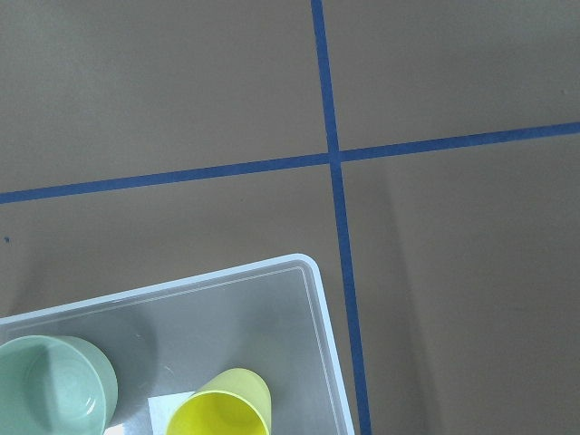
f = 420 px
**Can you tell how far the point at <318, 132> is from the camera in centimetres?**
approx. 38.2 centimetres

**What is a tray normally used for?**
It is used for holding or carrying things.

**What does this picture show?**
A grey tray holding a pale green cup-like object and a yellow one sits on a brownish-grey surface marked with crossing blue lines.

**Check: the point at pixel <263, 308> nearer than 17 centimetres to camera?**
no

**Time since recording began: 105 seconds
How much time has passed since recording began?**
105 seconds

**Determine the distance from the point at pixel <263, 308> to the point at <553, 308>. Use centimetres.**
approx. 25.2 centimetres

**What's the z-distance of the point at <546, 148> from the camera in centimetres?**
approx. 36.7 centimetres

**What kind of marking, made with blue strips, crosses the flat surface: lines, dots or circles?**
Lines

